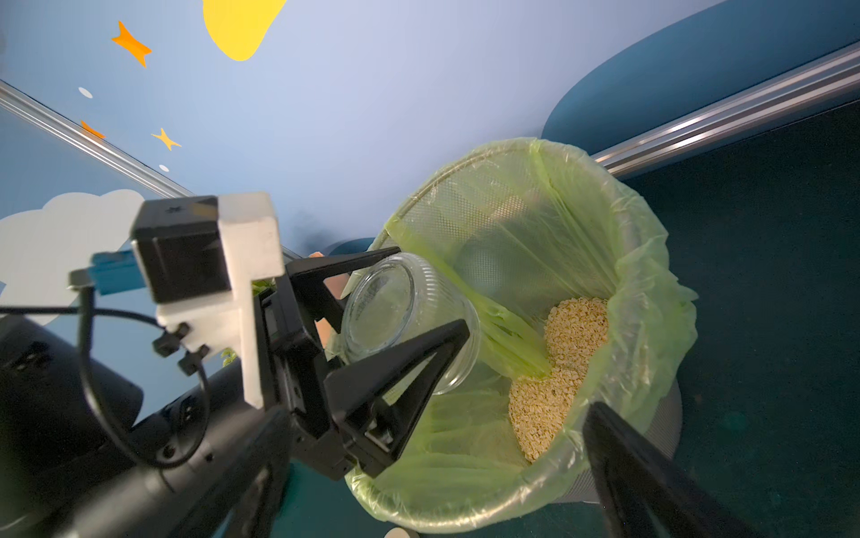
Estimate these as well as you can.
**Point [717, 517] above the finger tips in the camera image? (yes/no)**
No

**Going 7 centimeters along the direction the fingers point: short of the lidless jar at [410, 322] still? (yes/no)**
Yes

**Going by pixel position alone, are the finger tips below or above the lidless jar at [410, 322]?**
Below

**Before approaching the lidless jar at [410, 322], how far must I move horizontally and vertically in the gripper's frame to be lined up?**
Left by 1.4 centimeters; down by 3.2 centimeters

